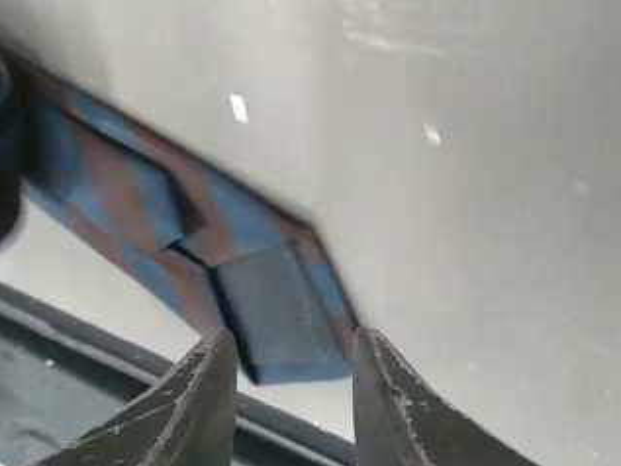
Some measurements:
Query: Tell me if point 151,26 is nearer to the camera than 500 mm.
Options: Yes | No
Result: Yes
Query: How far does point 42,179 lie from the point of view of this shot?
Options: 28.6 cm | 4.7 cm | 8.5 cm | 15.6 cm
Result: 28.6 cm
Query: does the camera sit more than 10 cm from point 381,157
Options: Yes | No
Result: Yes
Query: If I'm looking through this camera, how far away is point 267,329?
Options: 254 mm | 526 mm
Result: 254 mm
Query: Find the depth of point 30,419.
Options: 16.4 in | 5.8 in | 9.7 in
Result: 16.4 in
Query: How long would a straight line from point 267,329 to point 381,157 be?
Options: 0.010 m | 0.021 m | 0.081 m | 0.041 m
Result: 0.081 m
